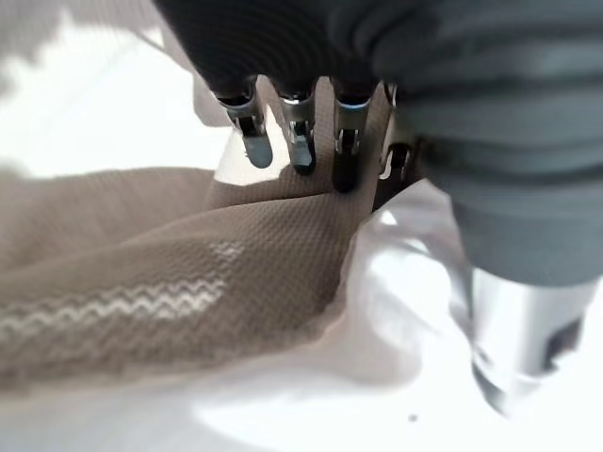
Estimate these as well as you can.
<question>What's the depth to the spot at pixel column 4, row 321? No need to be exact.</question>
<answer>9 cm, roughly.</answer>
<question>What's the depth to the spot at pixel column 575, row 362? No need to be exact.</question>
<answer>9 cm, roughly.</answer>
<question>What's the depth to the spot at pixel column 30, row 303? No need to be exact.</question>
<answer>9 cm, roughly.</answer>
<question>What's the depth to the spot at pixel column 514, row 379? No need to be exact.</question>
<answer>8 cm, roughly.</answer>
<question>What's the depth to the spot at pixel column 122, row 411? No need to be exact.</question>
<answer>9 cm, roughly.</answer>
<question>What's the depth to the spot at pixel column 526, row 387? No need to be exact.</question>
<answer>8 cm, roughly.</answer>
